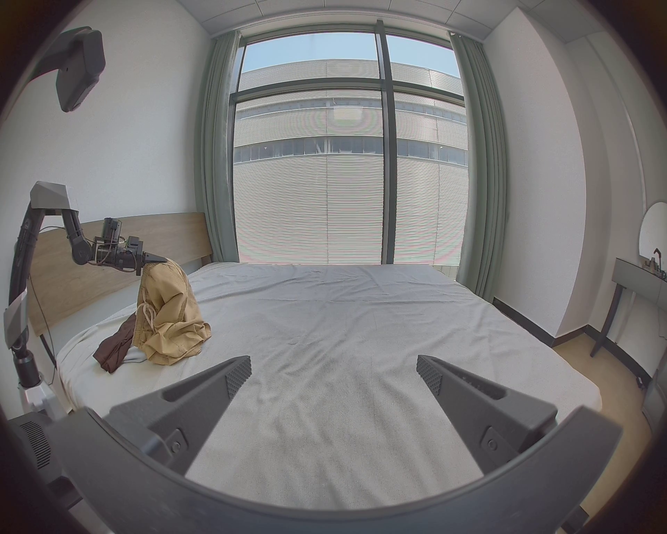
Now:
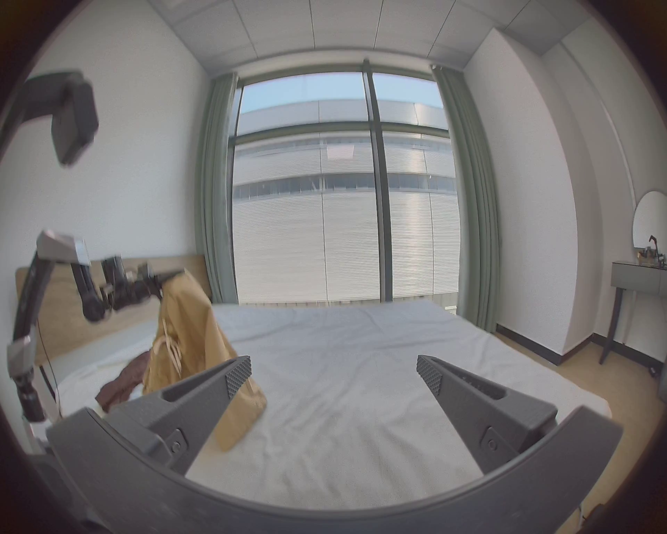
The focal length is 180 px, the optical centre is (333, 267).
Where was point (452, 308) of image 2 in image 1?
[451, 279]
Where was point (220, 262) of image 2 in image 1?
[221, 221]
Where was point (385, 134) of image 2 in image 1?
[396, 98]
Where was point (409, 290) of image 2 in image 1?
[410, 258]
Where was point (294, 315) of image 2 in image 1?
[294, 273]
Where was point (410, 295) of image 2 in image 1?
[411, 262]
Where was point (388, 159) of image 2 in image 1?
[398, 124]
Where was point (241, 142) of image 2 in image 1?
[243, 99]
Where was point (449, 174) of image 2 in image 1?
[461, 146]
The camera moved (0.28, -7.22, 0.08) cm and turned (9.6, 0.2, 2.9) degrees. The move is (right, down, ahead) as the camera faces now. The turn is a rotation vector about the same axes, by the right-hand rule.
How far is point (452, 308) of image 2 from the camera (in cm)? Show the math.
In image 1: (451, 279)
Lens distortion: too large to triangulate
Depth by eye ≈ 148.3 cm
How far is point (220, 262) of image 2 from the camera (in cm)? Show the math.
In image 1: (221, 221)
Lens distortion: too large to triangulate
Depth by eye ≈ 143.6 cm
